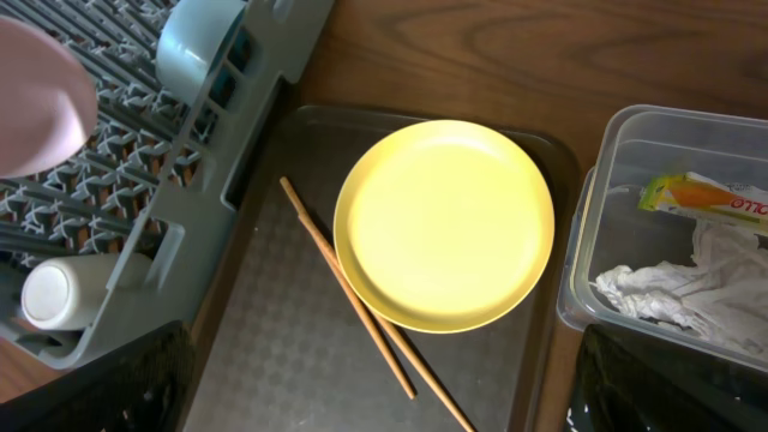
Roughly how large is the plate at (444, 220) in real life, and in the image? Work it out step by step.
Real size ≈ 18.6 cm
Opposite edges: (334, 226), (553, 226)
Size in pixels = 553 − 334 = 219 px
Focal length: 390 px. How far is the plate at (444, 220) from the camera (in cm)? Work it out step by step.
Depth = focal length × real size ÷ size in pixels = 390 × 18.6 ÷ 219 = 33.1 cm
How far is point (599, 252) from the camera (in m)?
0.30
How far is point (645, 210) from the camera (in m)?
0.30
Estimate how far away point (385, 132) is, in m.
0.39
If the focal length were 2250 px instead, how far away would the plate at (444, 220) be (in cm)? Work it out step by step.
Depth = focal length × real size ÷ size in pixels = 2250 × 18.6 ÷ 219 = 191.1 cm
